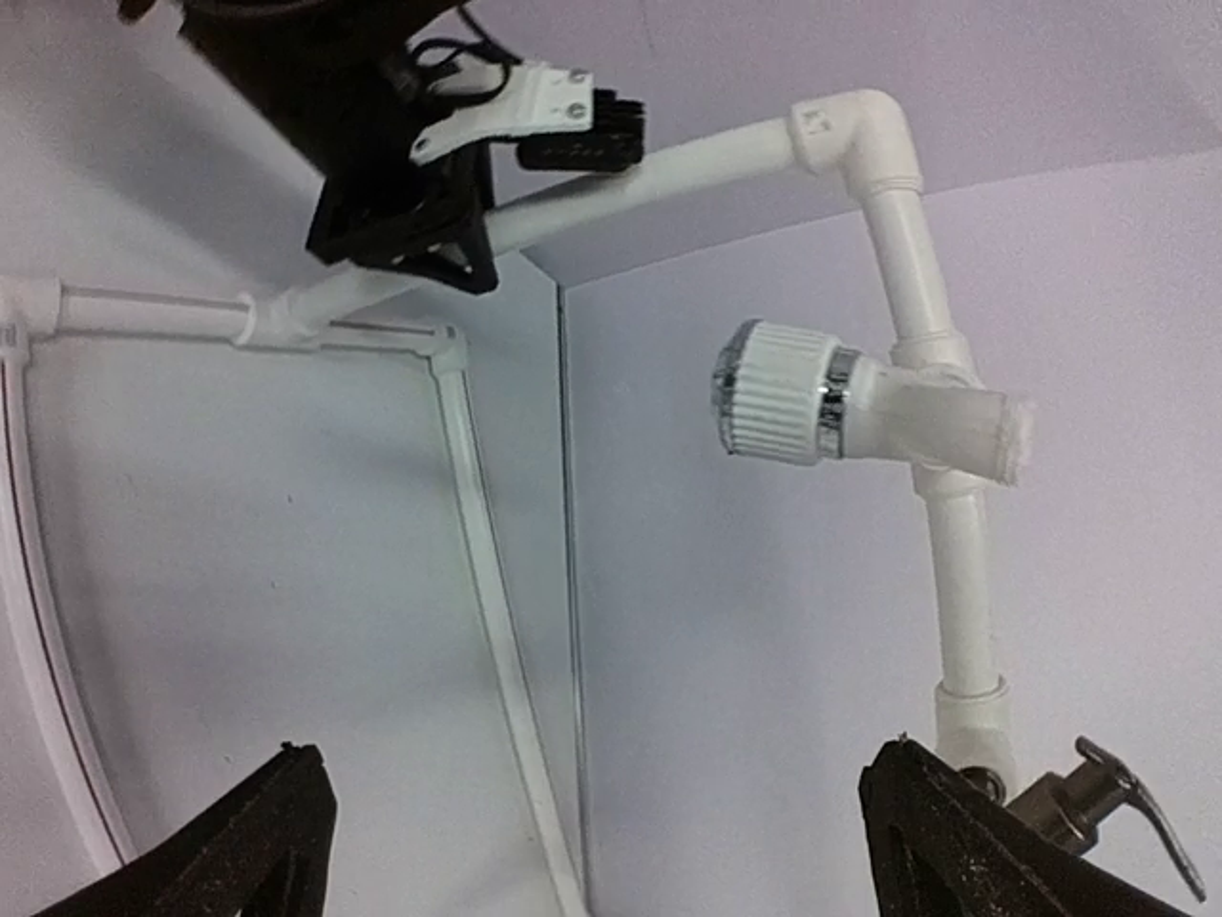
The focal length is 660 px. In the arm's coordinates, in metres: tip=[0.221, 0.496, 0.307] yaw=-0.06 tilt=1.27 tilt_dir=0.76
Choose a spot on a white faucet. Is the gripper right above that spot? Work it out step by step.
White faucet: pixel (839, 404)
Spot straight below the gripper: (6, 652)
Gap right in the picture ≈ 0.059 m
Gap up in the picture ≈ 0.081 m
Picture right, in the arm's axes = (cos(yaw), sin(yaw)) = (cos(-0.06), sin(-0.06)) = (0.998, -0.060)
Picture up, in the arm's axes = (-sin(yaw), cos(yaw)) = (0.060, 0.998)
Move = gap right · picture right + gap up · picture up = 0.059 · (0.998, -0.060) + 0.081 · (0.060, 0.998) = (0.064, 0.077) m
Target = tip + move = (0.221, 0.496) + (0.064, 0.077) = (0.285, 0.573) m
Distance to move = √(0.064² + 0.077²) = 0.100 m
Lined up (within 0.02 m)? 0.100 ≥ 0.02, so no
